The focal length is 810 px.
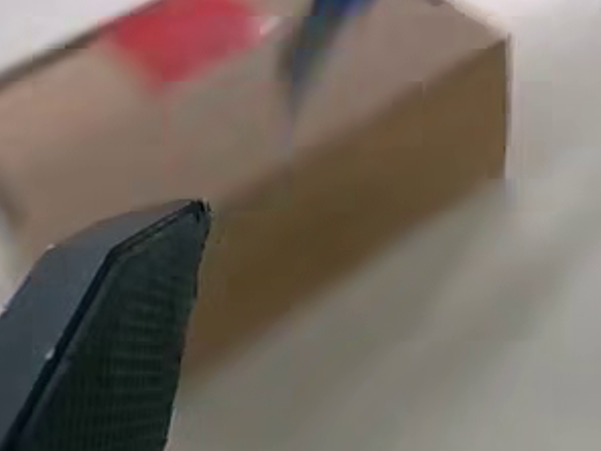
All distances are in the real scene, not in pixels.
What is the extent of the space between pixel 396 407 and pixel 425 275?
4.5cm

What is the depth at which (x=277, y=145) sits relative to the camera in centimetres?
22.2

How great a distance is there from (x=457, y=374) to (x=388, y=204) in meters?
0.055

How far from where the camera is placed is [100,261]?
78 mm

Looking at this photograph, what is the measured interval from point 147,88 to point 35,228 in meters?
0.056

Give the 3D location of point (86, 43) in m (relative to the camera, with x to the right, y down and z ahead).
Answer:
(-0.070, -0.060, 0.275)

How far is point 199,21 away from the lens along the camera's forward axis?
0.879ft

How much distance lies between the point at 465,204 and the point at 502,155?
2.1 cm

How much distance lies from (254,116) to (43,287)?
160 millimetres

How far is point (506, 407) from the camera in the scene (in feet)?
0.708

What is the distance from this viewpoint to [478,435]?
0.212m

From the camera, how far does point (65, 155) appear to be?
0.785 feet

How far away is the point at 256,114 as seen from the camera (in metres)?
0.232

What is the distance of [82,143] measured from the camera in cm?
24.1

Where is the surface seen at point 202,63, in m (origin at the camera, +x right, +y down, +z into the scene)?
(-0.030, -0.050, 0.252)

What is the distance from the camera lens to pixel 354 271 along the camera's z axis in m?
0.252

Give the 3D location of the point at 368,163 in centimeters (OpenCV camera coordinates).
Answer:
(1.9, -1.8, 22.9)

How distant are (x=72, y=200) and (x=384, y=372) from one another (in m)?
0.098
